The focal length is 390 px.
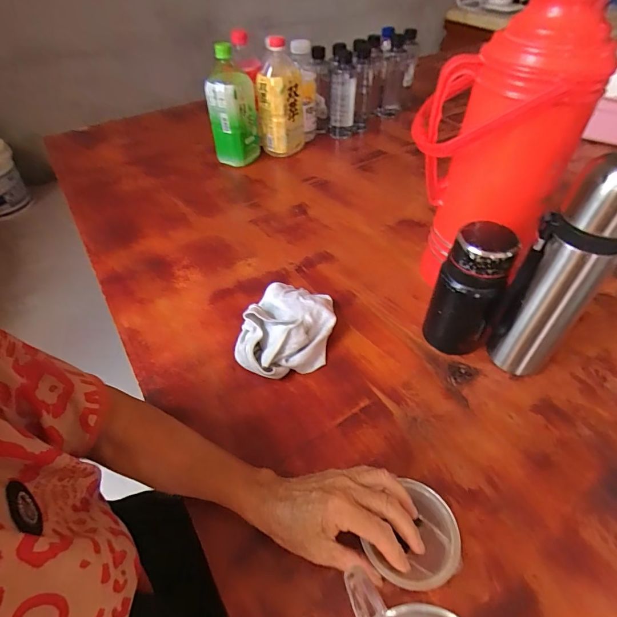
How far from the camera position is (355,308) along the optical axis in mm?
550

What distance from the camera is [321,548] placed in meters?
0.31

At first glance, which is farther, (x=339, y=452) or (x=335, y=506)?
(x=339, y=452)

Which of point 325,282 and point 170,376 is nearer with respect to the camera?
point 170,376

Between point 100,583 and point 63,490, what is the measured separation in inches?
2.73

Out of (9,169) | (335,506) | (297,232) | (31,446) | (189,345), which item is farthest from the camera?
(9,169)

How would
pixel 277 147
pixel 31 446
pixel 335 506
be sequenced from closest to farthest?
1. pixel 31 446
2. pixel 335 506
3. pixel 277 147

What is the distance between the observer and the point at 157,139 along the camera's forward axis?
101.4cm

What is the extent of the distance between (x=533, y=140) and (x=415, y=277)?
9.26 inches

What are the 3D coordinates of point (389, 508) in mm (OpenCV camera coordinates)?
(66, 163, 314)

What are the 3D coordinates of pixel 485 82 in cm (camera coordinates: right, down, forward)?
(18.2, -23.2, 39.6)

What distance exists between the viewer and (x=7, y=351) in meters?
0.27

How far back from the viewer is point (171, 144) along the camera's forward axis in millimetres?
979

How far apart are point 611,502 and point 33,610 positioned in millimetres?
466

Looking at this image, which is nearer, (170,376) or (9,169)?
(170,376)

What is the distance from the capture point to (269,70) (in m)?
0.83

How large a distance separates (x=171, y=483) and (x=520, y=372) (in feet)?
1.33

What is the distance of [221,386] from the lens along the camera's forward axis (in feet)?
1.50

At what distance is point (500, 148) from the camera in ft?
1.37

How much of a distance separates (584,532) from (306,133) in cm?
88.7

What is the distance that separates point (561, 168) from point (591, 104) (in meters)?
0.06

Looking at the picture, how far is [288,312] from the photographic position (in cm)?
48.9

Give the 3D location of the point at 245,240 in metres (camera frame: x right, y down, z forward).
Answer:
(-0.108, -0.116, 0.658)
